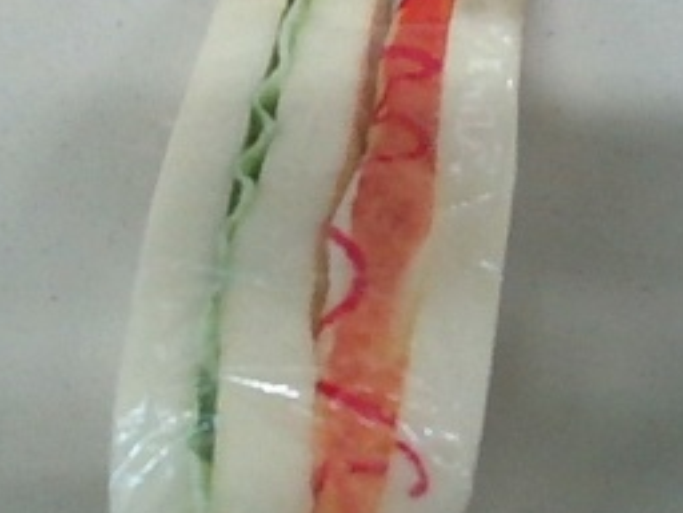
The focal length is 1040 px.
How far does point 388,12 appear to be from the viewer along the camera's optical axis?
165 millimetres

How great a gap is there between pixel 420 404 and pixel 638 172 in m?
0.08

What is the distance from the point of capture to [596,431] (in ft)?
0.65

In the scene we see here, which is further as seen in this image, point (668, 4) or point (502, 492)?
point (502, 492)

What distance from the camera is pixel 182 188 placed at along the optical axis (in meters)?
0.14

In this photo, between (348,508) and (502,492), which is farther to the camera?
(502,492)

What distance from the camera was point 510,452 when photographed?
0.658ft

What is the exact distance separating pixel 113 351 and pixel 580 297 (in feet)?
0.29

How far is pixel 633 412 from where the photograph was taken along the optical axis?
19.7cm

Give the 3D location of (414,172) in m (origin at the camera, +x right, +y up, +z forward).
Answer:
(0.010, 0.011, 0.142)

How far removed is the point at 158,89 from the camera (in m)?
0.18

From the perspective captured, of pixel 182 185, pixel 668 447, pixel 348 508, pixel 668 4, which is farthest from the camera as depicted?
pixel 668 447

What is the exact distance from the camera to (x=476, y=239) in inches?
5.36

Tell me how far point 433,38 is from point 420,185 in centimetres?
2.8

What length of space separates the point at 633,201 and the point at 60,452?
121 millimetres

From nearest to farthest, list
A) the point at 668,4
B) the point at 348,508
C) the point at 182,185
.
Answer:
the point at 348,508
the point at 182,185
the point at 668,4

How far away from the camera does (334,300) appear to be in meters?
0.13

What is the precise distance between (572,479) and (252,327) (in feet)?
0.32

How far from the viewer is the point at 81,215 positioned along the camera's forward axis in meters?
0.19

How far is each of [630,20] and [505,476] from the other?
3.52 inches

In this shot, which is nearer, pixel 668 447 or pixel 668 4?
pixel 668 4

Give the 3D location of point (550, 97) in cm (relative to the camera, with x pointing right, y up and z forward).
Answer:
(3.7, 2.8, 18.1)

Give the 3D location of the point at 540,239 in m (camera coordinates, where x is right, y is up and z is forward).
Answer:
(0.036, 0.003, 0.188)
